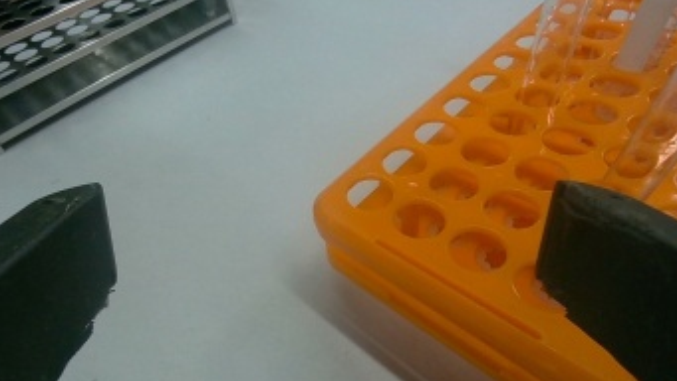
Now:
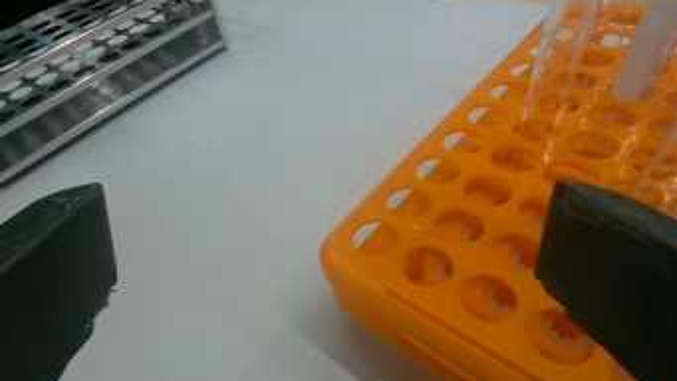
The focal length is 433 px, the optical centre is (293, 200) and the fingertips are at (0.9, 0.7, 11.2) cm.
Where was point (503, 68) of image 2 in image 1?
[507, 40]
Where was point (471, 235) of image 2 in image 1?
[465, 192]
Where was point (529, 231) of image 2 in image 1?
[523, 190]
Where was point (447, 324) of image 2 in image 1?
[436, 273]
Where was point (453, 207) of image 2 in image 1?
[449, 167]
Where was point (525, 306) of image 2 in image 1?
[515, 259]
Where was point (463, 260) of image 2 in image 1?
[455, 215]
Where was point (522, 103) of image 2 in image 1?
[524, 73]
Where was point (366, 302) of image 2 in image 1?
[356, 253]
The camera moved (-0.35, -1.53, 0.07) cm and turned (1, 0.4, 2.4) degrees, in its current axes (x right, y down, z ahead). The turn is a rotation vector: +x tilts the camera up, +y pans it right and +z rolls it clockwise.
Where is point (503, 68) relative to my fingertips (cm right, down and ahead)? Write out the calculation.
Match in image 1: (507, 40)
Lens distortion: small
Without the rotation = (507, 40) rotated by (-1, -0.4, -2.4) degrees = (495, 40)
Parallax in y = 40 − 68 = -28 px
Pixels from centre = 40 − 200 = -160 px
Depth = (focal length × move down − pixels from centre × move ahead) / parallax = (433 × (-1.53) − (-160) × 0.07) / (-28) = (-662.49 − (-11.2)) / (-28) = -651.29 / (-28) = 23.3 cm
Right of the camera = (x − centre x) × depth / focal length = (503 − 293) × 23.3 / 433 = 11.3 cm
Down from the camera = (y − centre y) × depth / focal length = (68 − 200) × 23.3 / 433 = -7.1 cm
From the fingertips = (right, down, depth) − fingertips = (11.3, -7.1, 23.3) − (0.9, 0.7, 11.2) = (10.4, -7.8, 12.1) cm
Between the fingers? no
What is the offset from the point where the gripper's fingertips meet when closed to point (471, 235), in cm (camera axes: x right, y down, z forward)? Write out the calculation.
Match in image 1: (465, 192)
Lens distortion: small
Without the rotation = (465, 192) rotated by (-1, -0.4, -2.4) degrees = (461, 192)
Parallax in y = 192 − 235 = -43 px
Pixels from centre = 192 − 200 = -8 px
Depth = (focal length × move down − pixels from centre × move ahead) / parallax = (433 × (-1.53) − (-8) × 0.07) / (-43) = (-662.49 − (-0.56)) / (-43) = -661.93 / (-43) = 15.4 cm
Right of the camera = (x − centre x) × depth / focal length = (471 − 293) × 15.4 / 433 = 6.3 cm
Down from the camera = (y − centre y) × depth / focal length = (235 − 200) × 15.4 / 433 = 1.2 cm
From the fingertips = (right, down, depth) − fingertips = (6.3, 1.2, 15.4) − (0.9, 0.7, 11.2) = (5.4, 0.5, 4.2) cm
Between the fingers? no
